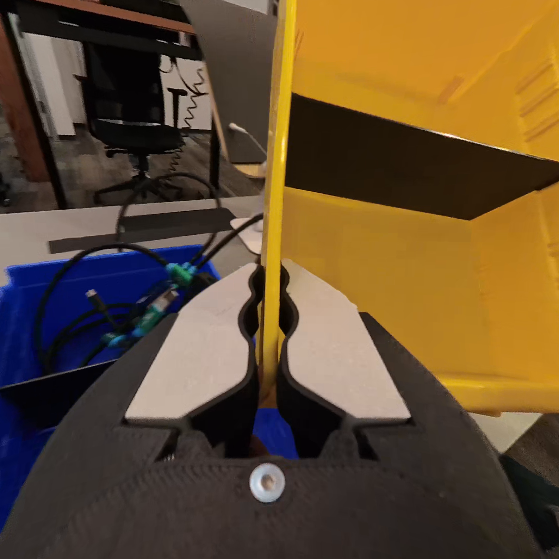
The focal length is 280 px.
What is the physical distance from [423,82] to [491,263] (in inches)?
6.70

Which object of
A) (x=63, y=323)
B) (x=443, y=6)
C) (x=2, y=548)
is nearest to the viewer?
(x=2, y=548)

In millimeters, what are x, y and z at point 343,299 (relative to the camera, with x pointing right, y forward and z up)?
(22, 100, -7)

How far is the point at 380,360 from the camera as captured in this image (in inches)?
3.03

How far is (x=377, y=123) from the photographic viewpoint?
0.16 m

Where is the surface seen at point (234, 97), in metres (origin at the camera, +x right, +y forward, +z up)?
(-0.080, 0.499, 0.314)

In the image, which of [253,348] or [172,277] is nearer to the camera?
[253,348]

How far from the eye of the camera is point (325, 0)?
21.0 centimetres

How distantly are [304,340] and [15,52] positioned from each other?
2.10m

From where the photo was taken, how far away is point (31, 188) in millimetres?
2122

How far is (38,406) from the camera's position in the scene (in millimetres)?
241

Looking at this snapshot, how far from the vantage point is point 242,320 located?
91 mm

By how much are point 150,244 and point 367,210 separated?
0.47 metres

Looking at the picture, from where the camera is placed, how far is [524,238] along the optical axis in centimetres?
21.1

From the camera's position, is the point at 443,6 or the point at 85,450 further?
the point at 443,6

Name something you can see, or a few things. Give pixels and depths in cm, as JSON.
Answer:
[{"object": "office chair", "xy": [136, 127], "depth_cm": 192.5}, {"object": "yellow bin", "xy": [407, 277], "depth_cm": 21.6}, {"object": "wooden desk", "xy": [78, 10], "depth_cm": 116.7}, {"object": "blue bin", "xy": [4, 368], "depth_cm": 23.3}]

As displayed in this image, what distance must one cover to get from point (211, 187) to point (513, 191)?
779 mm

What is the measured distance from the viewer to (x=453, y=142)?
0.17m
